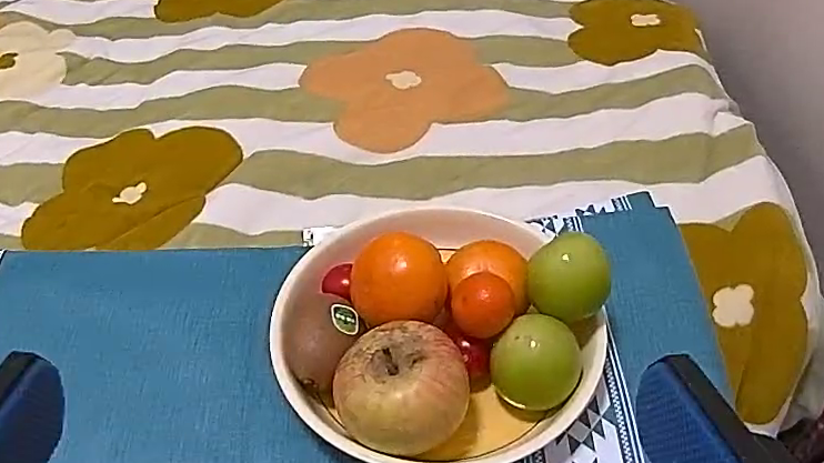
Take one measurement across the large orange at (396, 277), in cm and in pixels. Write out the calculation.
Real size ≈ 5.5 cm
Opposite edges: (350, 279), (447, 275)
Size in the image = √((447 − 350)² + (279 − 275)²) = 97 px
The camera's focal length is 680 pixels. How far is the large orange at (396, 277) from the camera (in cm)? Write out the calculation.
Depth = focal length × real size ÷ size in the image = 680 × 5.5 ÷ 97 = 38.6 cm
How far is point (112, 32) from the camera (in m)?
1.169
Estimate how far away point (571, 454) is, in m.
0.352
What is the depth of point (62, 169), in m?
0.895
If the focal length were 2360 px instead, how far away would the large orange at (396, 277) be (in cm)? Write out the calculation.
Depth = focal length × real size ÷ size in the image = 2360 × 5.5 ÷ 97 = 133.8 cm
